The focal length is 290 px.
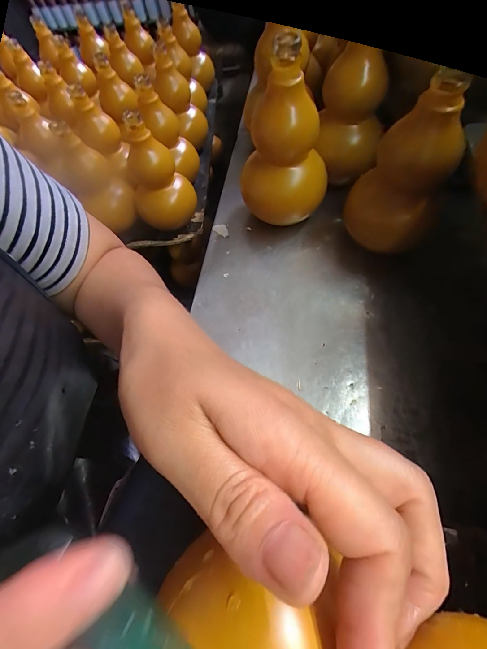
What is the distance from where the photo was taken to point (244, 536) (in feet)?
0.24

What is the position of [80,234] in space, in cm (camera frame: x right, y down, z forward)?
(-12.9, -7.2, 23.4)

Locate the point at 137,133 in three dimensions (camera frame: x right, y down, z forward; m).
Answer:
(-0.147, -0.266, 0.409)

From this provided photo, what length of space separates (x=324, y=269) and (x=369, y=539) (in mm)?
311

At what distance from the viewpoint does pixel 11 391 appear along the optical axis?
17.4 cm

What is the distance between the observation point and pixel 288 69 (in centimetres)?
21.9

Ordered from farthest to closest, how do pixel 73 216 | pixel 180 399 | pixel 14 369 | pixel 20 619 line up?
pixel 73 216, pixel 14 369, pixel 180 399, pixel 20 619

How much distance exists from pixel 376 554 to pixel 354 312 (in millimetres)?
270

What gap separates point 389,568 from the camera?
0.248 ft

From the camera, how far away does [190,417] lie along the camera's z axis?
0.09 m

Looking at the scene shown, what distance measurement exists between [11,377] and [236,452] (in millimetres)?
160

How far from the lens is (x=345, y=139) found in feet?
1.05

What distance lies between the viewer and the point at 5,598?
0.06 m

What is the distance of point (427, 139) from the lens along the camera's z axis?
229mm

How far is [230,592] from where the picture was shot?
88 mm

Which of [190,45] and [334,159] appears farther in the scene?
[190,45]

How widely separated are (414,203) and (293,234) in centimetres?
13.7

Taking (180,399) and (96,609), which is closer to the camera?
(96,609)

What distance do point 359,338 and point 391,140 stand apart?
0.592 feet

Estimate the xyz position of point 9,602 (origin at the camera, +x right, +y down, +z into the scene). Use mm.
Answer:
(-50, 60, 63)

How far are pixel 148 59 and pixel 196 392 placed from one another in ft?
2.51

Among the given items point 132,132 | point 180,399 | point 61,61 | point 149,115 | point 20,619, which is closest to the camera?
point 20,619

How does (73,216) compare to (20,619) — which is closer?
(20,619)
